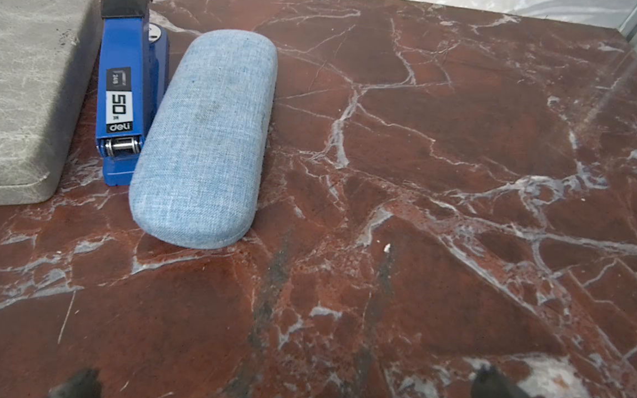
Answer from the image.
depth at the spot at (246,114) - 19.7 cm.
depth to the spot at (512,211) - 23.6 cm.
camera proximity the spot at (478,203) vs the spot at (427,41) - The spot at (478,203).
the spot at (478,203) / the spot at (349,65) distance - 14.1 cm.
sensor-to-spot at (48,26) distance - 22.1 cm.
distance from camera to the spot at (349,65) - 30.1 cm.
spatial distance the spot at (48,26) to the spot at (246,114) - 15.1 cm.
measured depth of the spot at (350,85) - 28.5 cm.
